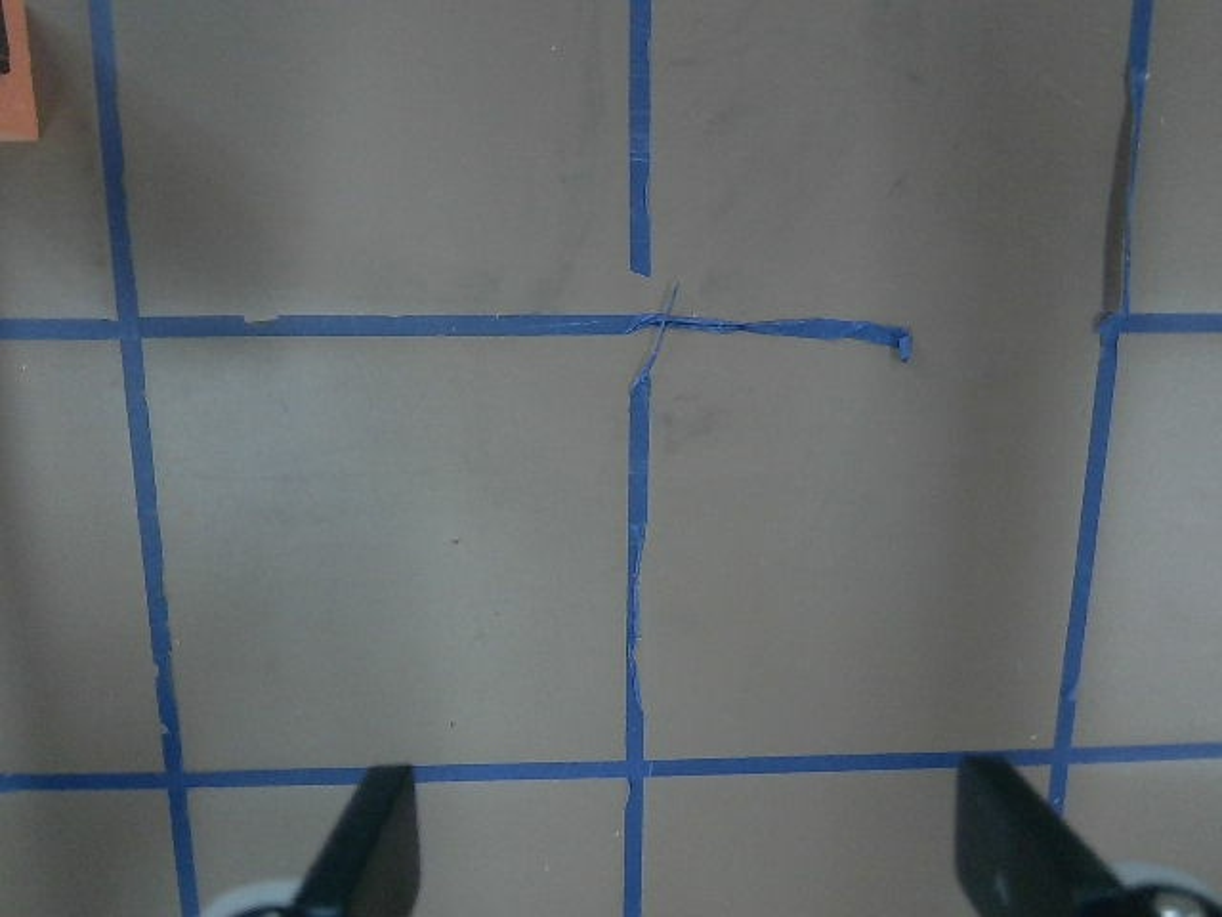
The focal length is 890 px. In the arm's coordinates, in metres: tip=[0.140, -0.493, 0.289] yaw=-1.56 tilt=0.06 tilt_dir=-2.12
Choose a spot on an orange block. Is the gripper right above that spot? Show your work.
Orange block: pixel (20, 119)
Spot straight below the gripper: (612, 497)
Offset right in the picture ≈ -0.257 m
Offset up in the picture ≈ 0.181 m
Picture right, in the arm's axes = (cos(yaw), sin(yaw)) = (cos(-1.56), sin(-1.56)) = (0.011, -1.000)
Picture up, in the arm's axes = (-sin(yaw), cos(yaw)) = (1.000, 0.011)
Move = offset right * picture right + offset up * picture up = -0.257 * (0.011, -1.000) + 0.181 * (1.000, 0.011) = (0.178, 0.259) m
Target = tip + move = (0.140, -0.493) + (0.178, 0.259) = (0.318, -0.234) m
Distance to move = sqrt(0.178^2 + 0.259^2) = 0.314 m
Lined up (within 0.02 m)? 0.314 >= 0.02, so no
